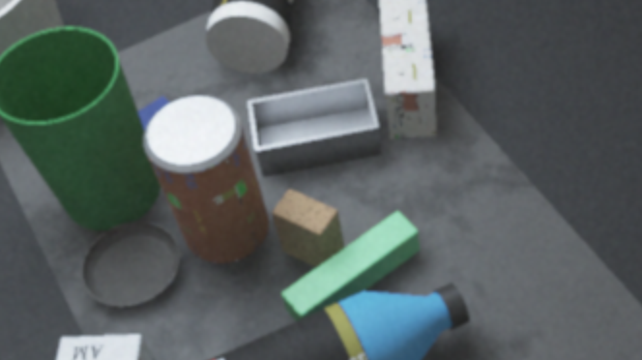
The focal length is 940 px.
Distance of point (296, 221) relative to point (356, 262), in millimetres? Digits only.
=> 52
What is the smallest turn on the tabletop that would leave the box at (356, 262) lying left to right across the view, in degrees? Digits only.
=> 37
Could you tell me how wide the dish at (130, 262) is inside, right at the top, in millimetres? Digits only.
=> 71
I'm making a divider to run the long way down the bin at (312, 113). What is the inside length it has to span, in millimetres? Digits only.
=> 93
